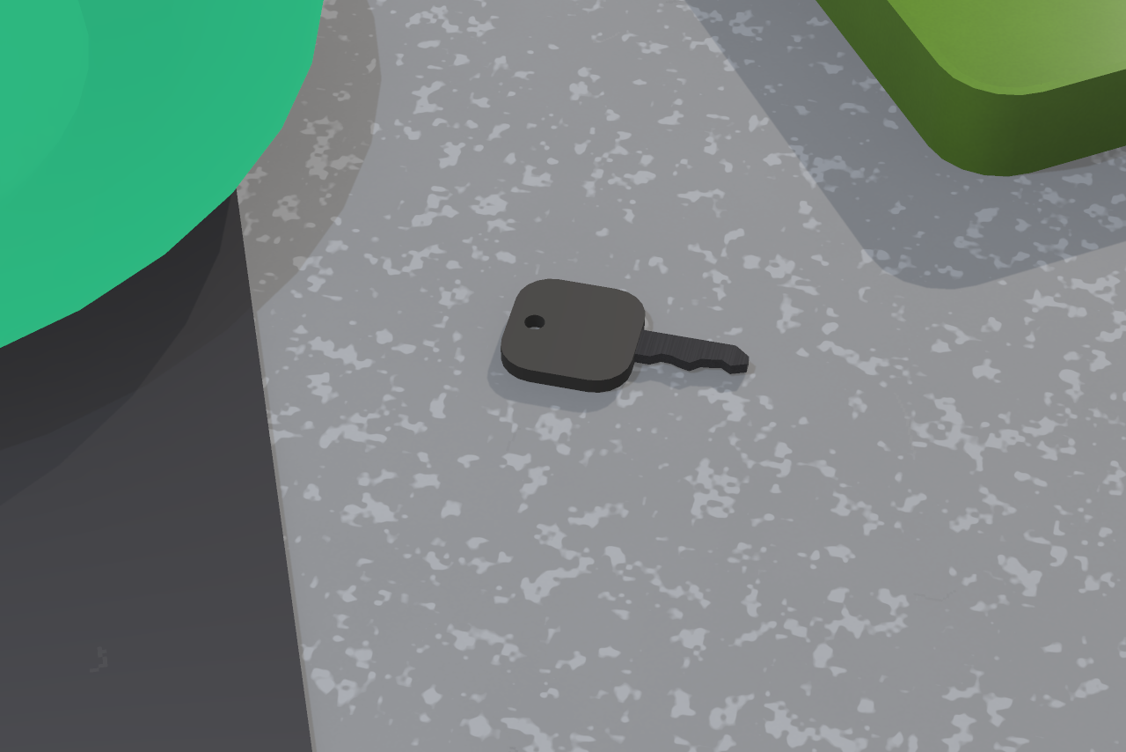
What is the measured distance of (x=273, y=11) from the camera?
582 millimetres

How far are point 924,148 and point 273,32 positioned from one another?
0.137m

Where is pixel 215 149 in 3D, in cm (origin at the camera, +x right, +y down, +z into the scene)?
(-6.8, -4.5, 55.2)

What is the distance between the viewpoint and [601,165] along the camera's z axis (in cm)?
58.0

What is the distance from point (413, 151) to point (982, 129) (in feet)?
0.383

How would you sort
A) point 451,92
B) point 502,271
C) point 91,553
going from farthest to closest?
point 451,92 → point 502,271 → point 91,553

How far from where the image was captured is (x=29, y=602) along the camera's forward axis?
0.494 metres

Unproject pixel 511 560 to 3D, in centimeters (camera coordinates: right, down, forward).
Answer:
(-0.9, 3.3, 50.4)

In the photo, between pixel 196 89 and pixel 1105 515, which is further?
pixel 196 89

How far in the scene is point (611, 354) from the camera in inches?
21.12

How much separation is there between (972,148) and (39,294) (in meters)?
0.191

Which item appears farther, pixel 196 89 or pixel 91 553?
pixel 196 89

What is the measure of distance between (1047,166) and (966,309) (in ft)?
0.154

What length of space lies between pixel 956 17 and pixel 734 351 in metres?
0.116

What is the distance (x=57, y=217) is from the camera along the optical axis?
550mm

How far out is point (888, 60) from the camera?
0.592 m

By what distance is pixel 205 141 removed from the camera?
1.824ft

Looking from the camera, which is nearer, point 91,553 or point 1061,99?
point 91,553

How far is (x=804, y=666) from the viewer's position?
19.21 inches

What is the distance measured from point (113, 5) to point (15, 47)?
0.076ft

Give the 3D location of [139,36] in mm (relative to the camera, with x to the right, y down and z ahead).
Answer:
(-90, -72, 593)

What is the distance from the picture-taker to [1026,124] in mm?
569

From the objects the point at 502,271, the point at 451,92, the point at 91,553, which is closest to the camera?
the point at 91,553
